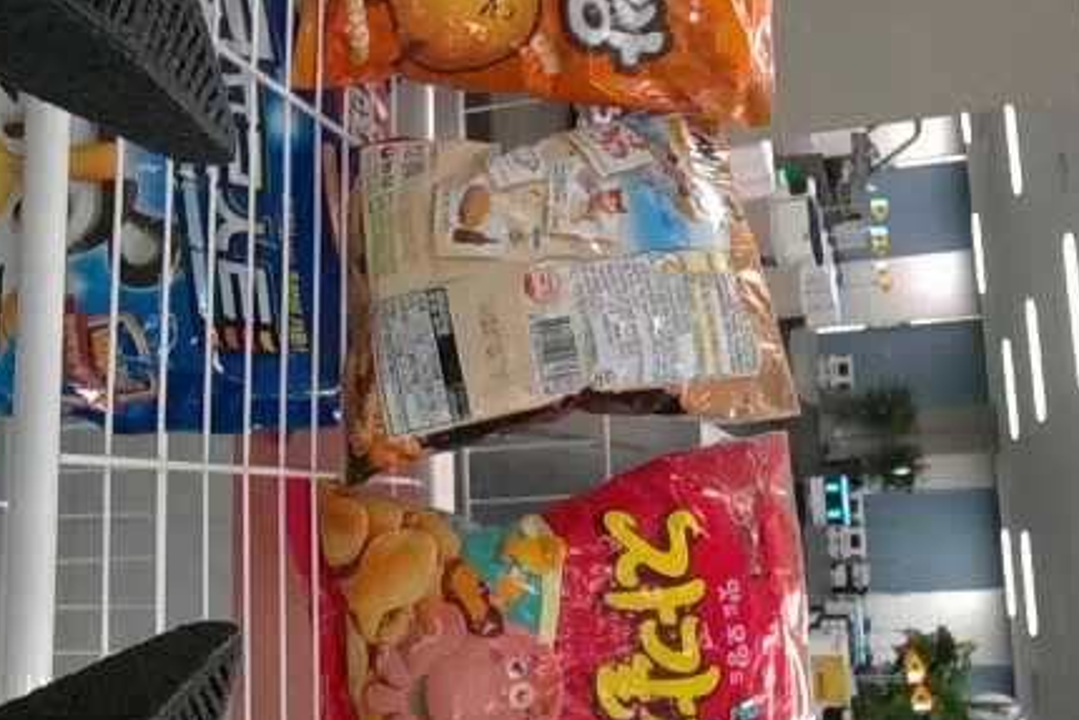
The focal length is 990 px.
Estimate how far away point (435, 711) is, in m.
0.39
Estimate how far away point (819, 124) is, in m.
2.21
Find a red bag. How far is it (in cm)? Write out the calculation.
Pixel: (590, 658)
Edge pixels: (327, 681), (806, 628)
Size in the image = sqrt((806 - 327)**2 + (681 - 628)**2) = 482 px
Real size ~ 21.0 cm
Distance from the camera = focal length * real size / size in the image = 990 * 21.0 / 482 = 43.1 cm
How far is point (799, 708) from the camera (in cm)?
44.4
